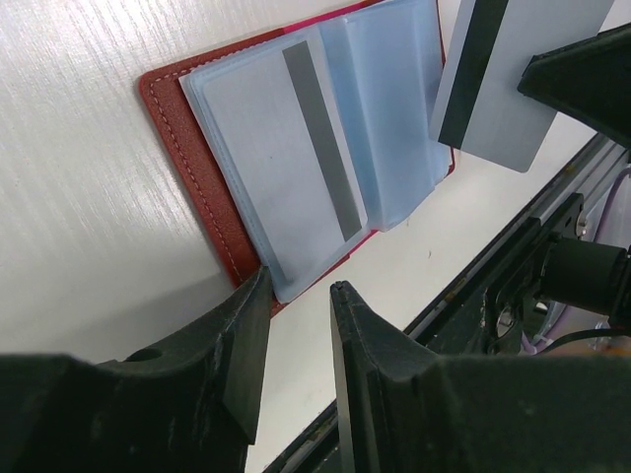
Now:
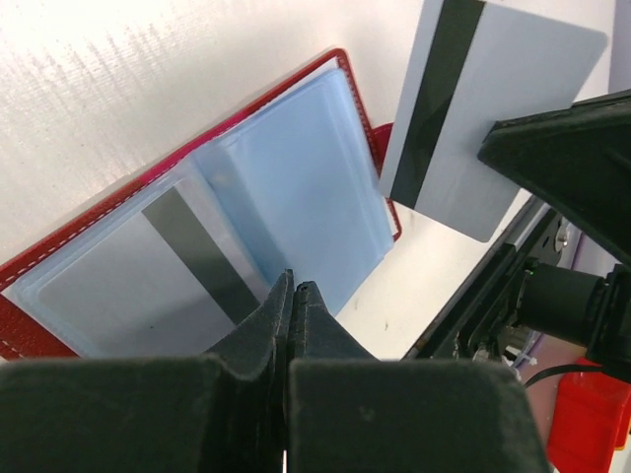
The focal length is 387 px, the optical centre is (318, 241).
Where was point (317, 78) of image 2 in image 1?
out of view
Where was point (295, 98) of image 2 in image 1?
[396, 5]
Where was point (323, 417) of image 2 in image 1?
on the gripper
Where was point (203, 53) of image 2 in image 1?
out of view
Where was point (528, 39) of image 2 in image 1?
out of view
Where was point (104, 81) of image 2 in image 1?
out of view
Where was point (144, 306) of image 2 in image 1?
[269, 137]
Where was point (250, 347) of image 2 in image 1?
on the gripper
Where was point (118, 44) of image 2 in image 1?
out of view
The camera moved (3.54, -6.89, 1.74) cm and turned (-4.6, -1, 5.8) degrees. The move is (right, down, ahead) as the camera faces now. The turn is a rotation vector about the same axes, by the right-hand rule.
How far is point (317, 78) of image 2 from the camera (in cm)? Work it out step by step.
Match in image 1: out of view, so can't triangulate
Depth by eye ~ 15.1 cm
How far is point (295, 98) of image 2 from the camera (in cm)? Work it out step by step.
Match in image 1: (396, 5)
Lens distortion: small
With the camera's turn undone = (396, 5) rotated by (4.6, 1, -5.8) degrees = (380, -48)
Disparity in y = -48 - 98 = -146 px
Pixels from centre = -48 - 241 = -289 px
Depth = (focal length * move down - pixels from centre * move ahead) / disparity = (387 * (-6.89) - (-289) * 1.74) / (-146) = (-2666.43 - (-502.86)) / (-146) = -2163.57 / (-146) = 14.8 cm
